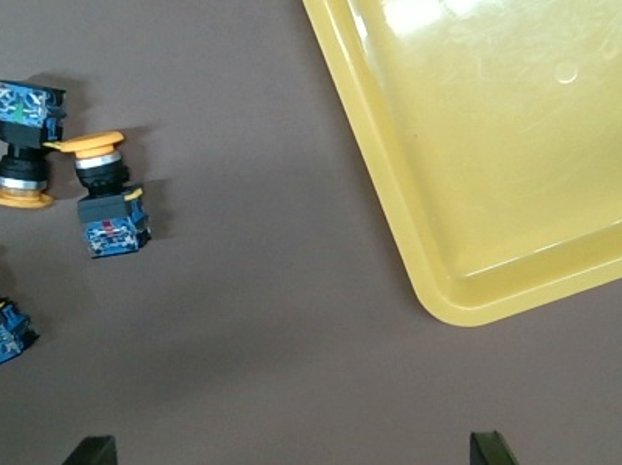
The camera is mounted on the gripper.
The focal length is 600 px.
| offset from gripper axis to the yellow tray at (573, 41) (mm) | 161 to the right / 149 up |
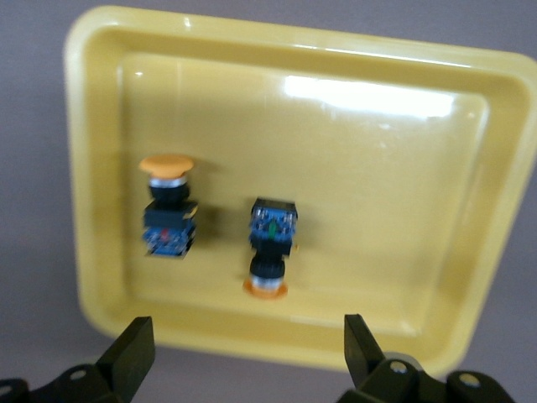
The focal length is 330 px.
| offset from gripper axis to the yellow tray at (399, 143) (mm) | 112 to the right / 95 up |
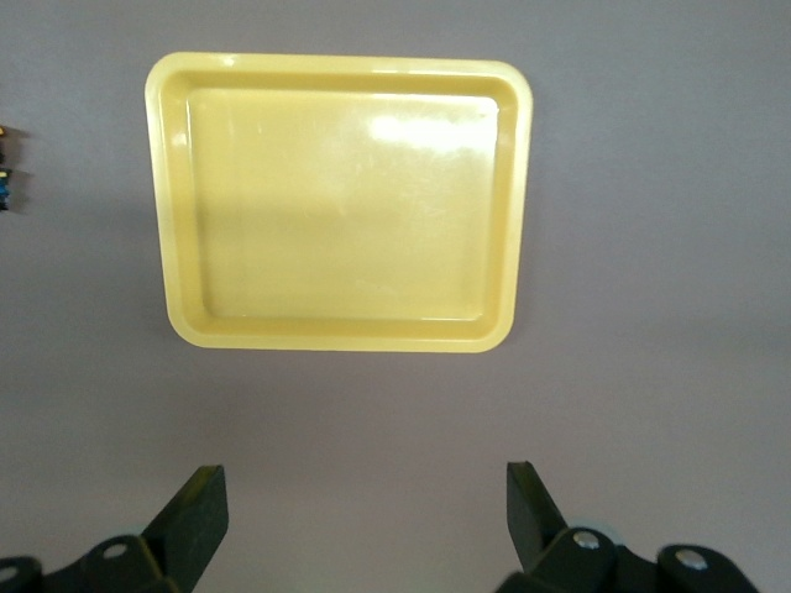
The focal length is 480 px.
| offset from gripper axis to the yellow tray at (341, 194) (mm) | 40 to the left / 124 up |
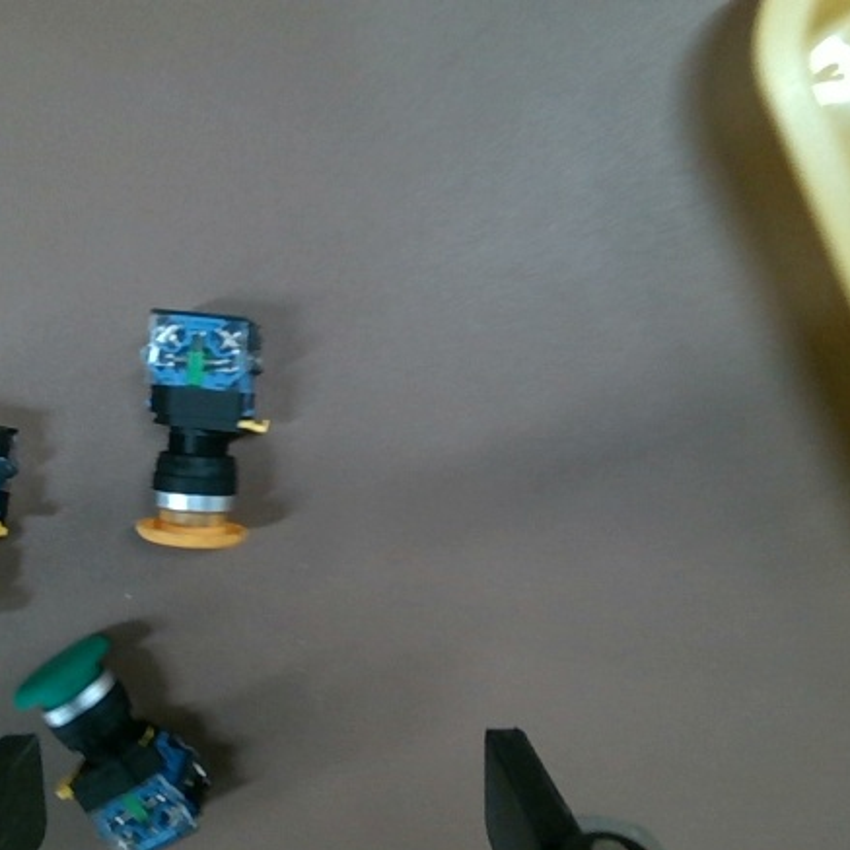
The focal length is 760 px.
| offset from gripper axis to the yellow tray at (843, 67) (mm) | 182 to the right / 179 up |
